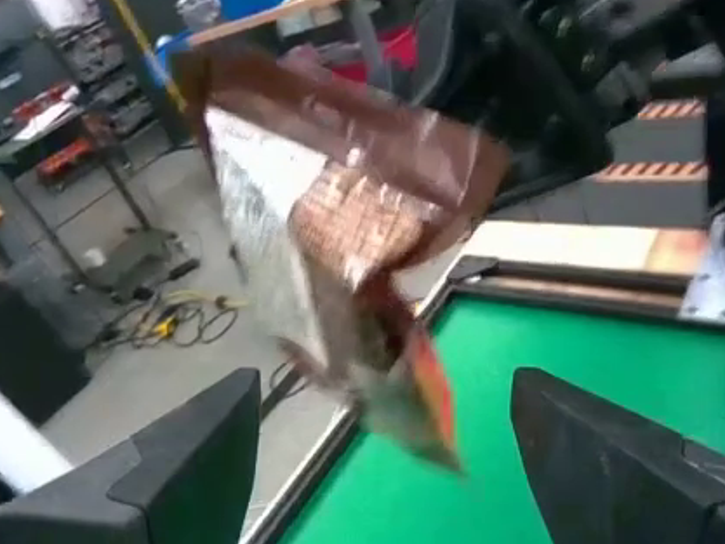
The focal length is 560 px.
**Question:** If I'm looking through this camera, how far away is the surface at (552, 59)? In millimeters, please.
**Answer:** 141 millimeters

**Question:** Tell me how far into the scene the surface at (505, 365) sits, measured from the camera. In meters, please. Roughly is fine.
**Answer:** 0.66 meters

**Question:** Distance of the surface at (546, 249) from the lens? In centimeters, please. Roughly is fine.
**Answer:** 80 centimeters

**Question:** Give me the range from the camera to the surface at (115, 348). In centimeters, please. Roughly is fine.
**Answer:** 281 centimeters

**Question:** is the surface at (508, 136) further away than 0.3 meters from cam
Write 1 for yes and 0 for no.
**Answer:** 0

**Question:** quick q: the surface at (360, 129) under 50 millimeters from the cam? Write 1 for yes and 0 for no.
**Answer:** 0

